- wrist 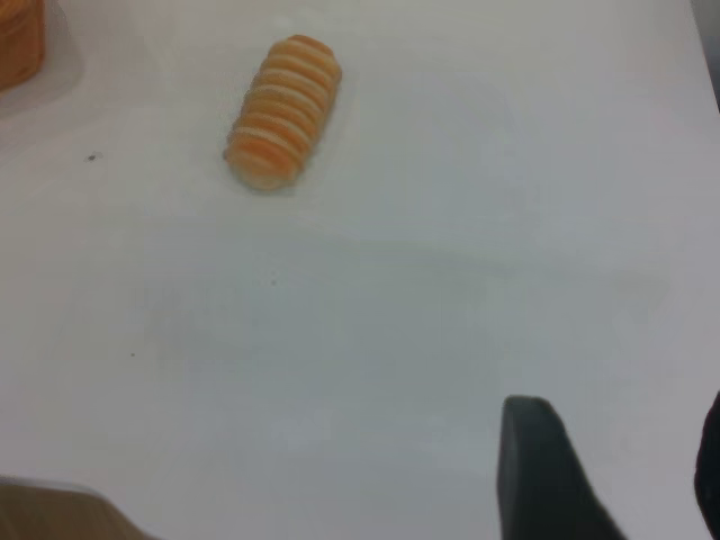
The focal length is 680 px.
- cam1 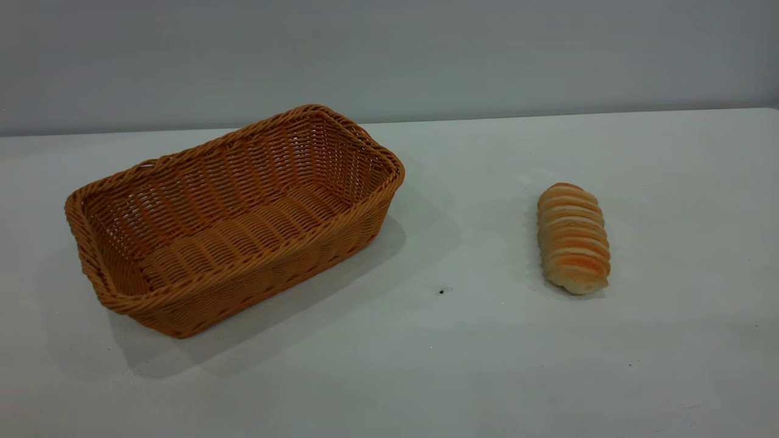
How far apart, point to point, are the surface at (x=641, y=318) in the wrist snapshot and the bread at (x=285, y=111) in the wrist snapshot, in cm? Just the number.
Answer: 29.8
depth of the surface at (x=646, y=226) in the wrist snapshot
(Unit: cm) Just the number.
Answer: 53.2
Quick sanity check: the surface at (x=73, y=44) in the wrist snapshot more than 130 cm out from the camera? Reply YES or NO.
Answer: NO
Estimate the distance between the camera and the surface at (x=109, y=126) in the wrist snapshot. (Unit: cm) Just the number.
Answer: 54.8
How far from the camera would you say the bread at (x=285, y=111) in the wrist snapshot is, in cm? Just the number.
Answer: 51.0
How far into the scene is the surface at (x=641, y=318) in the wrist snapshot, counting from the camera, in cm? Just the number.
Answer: 49.0
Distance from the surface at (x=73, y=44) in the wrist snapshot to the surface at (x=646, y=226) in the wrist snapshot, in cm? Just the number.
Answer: 49.5
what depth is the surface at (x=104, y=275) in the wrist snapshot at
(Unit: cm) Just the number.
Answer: 48.0
